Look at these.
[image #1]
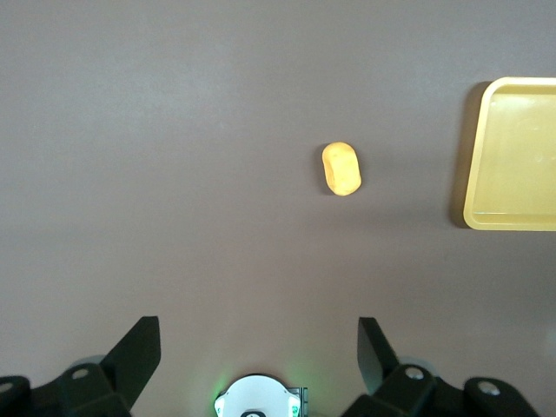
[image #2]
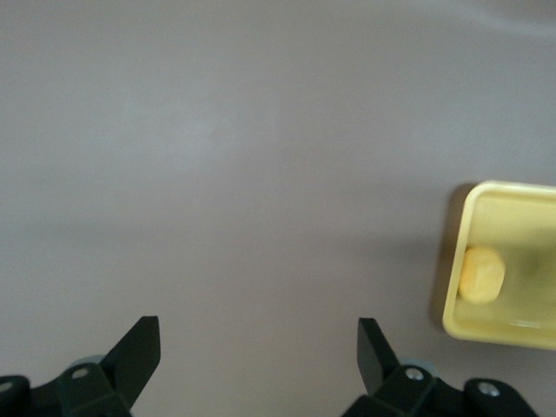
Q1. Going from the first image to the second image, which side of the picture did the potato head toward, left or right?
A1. right

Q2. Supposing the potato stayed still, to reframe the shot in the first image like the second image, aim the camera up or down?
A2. up

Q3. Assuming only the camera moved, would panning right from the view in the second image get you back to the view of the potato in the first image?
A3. yes

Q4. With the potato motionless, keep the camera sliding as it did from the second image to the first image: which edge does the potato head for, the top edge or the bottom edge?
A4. the top edge

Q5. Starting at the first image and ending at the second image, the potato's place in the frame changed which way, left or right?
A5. right

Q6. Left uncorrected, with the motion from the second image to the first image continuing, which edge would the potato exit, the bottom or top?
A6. top

